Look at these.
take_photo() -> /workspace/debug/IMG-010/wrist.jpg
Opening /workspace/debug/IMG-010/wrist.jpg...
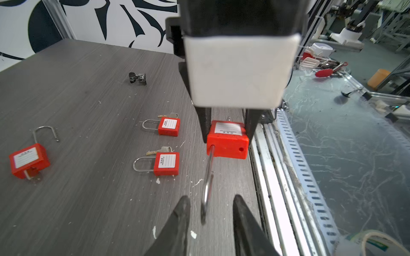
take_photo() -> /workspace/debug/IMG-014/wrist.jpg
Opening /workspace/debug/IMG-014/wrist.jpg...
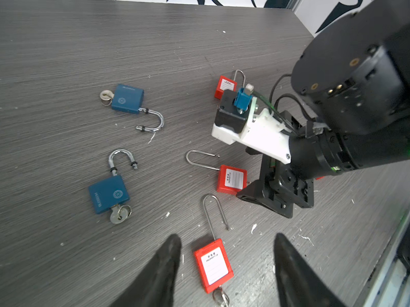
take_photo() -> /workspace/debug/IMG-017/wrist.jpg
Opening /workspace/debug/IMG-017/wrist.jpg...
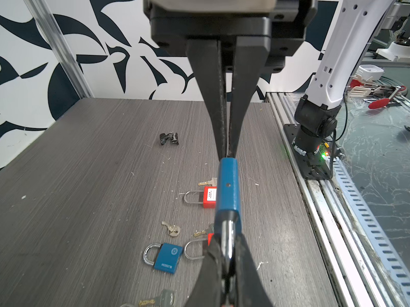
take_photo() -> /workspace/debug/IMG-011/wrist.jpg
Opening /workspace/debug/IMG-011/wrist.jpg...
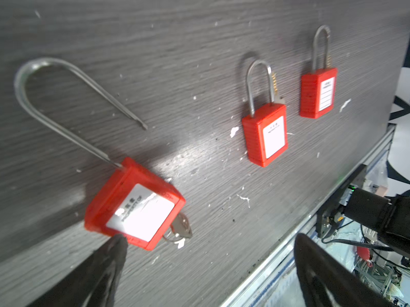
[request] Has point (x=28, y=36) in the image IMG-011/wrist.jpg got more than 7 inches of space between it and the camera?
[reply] No.
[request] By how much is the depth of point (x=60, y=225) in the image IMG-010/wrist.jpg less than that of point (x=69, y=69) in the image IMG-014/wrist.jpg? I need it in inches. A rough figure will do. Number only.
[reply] 4
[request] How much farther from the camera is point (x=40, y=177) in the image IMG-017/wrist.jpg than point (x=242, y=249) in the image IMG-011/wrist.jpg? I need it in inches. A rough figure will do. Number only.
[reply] 9
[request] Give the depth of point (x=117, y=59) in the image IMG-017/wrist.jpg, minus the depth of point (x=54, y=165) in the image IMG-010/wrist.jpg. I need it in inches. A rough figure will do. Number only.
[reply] 15
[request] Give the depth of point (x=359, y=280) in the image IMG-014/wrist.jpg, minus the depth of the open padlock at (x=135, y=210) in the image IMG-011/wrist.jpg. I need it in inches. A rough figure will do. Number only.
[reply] 7
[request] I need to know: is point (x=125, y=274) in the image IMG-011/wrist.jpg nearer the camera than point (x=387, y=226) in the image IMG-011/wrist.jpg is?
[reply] Yes.
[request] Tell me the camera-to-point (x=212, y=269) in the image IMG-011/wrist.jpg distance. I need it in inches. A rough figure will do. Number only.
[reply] 8
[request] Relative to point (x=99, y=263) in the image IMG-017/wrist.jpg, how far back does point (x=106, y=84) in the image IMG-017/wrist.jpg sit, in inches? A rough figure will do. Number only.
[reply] 16
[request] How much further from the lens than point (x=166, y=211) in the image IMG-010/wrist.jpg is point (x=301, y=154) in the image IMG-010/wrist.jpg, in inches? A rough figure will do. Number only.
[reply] 4
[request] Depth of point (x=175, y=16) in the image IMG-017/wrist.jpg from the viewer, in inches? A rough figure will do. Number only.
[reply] 4
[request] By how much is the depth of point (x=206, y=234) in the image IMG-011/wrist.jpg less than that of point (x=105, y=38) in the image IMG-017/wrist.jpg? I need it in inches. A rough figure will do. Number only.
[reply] 17
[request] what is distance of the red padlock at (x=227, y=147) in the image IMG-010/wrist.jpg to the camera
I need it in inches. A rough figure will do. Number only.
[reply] 5
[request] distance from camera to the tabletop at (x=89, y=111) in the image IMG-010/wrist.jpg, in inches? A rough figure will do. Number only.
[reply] 14
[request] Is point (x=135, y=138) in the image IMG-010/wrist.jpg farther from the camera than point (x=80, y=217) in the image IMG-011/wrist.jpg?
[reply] Yes.
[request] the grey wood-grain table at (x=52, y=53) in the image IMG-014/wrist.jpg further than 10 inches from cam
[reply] Yes.
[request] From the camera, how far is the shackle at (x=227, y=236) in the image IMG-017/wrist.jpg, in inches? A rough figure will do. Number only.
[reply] 3
